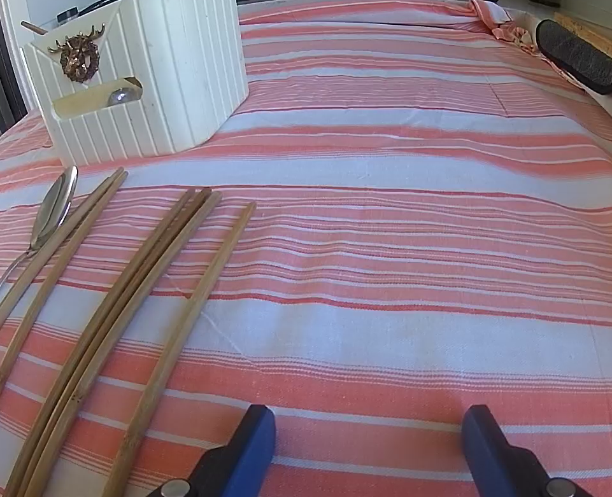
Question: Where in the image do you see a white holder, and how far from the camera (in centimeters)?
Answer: (144, 79), 23.1 cm

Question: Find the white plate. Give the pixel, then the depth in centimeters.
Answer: I don't see a white plate.

